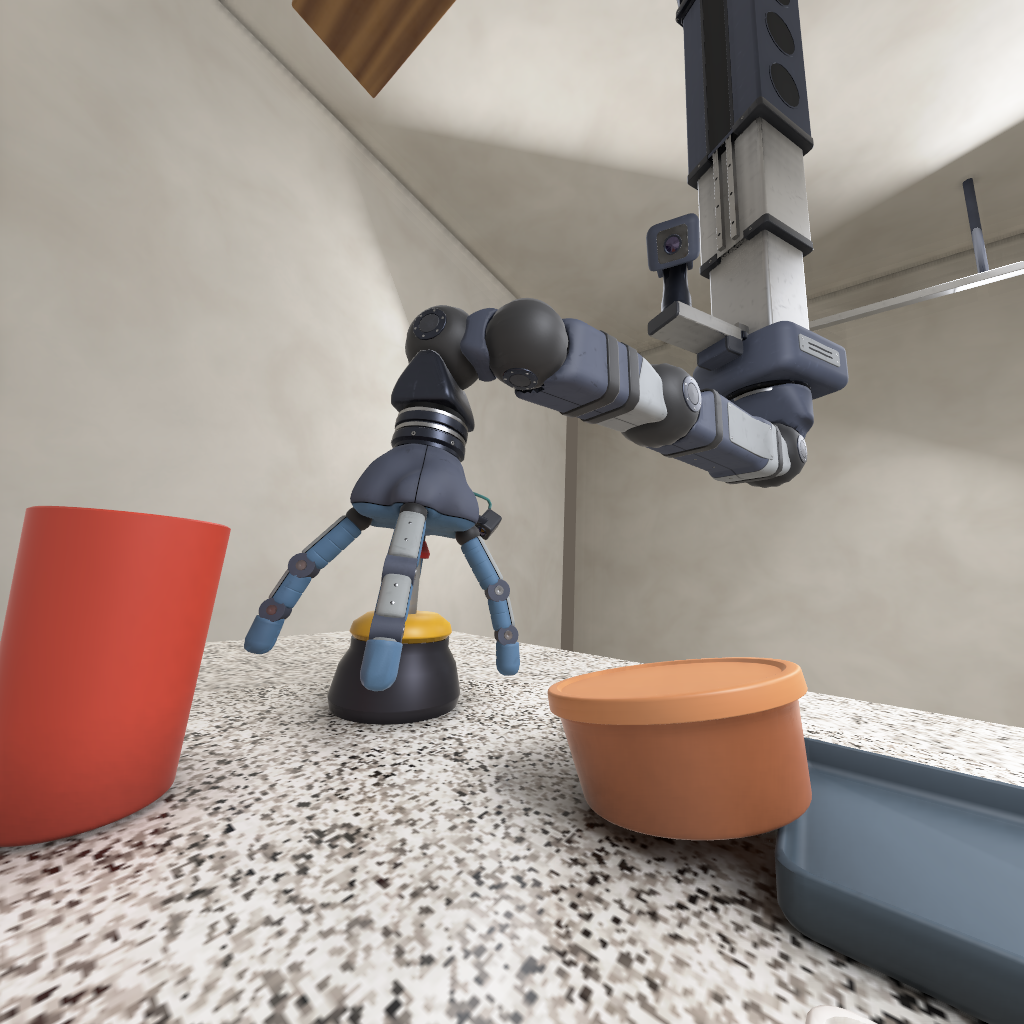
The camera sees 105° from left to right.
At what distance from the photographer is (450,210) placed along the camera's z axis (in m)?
2.120

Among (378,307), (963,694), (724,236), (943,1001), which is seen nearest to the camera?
(943,1001)

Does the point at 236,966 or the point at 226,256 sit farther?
the point at 226,256

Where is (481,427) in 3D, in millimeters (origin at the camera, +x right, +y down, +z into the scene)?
(-186, -515, 2367)

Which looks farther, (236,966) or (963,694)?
(963,694)

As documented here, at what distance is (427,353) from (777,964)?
1.157ft

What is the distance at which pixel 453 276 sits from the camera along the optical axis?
2.253 metres

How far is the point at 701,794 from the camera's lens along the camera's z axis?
13.6 centimetres

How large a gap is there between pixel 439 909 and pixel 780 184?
3.289 feet

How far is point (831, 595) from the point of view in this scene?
231.6 centimetres

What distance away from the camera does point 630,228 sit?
2.175 m

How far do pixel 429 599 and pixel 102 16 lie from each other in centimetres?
219.8

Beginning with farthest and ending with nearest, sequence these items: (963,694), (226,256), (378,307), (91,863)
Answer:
(963,694)
(378,307)
(226,256)
(91,863)

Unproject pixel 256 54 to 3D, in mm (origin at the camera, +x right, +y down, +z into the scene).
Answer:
(-962, -1723, 1464)

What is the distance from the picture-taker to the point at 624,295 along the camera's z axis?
2.682m

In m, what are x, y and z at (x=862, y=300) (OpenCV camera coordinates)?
(2.217, -1.338, 2.458)

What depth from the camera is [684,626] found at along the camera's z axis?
2770 mm

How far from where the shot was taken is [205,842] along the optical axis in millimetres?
141

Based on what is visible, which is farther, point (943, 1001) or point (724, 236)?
point (724, 236)

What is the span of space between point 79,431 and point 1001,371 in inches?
154.06

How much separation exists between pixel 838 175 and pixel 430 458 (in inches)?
107.63

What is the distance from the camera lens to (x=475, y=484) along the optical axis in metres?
2.290

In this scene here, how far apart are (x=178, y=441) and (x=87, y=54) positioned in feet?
3.590
